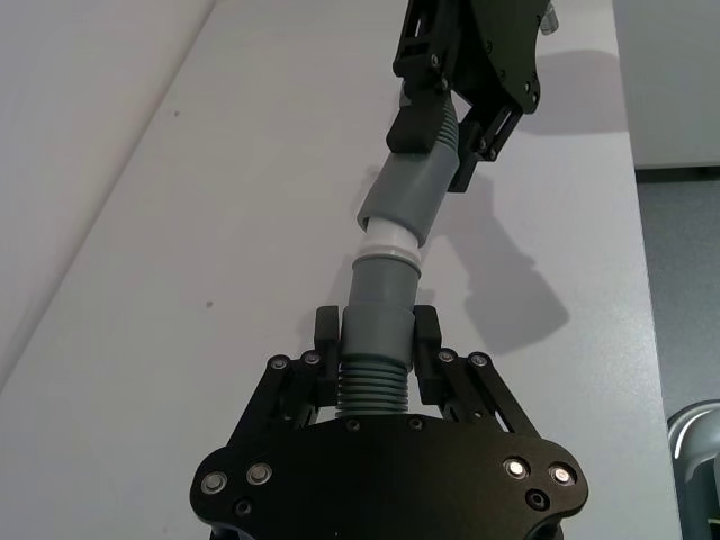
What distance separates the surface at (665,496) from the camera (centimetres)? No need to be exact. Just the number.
23
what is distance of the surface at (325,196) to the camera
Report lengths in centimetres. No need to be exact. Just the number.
38
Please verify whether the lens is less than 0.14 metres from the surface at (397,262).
no
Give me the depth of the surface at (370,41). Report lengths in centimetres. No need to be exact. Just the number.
50
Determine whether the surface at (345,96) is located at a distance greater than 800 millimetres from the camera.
no
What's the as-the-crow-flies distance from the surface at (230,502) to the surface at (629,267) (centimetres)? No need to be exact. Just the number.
31
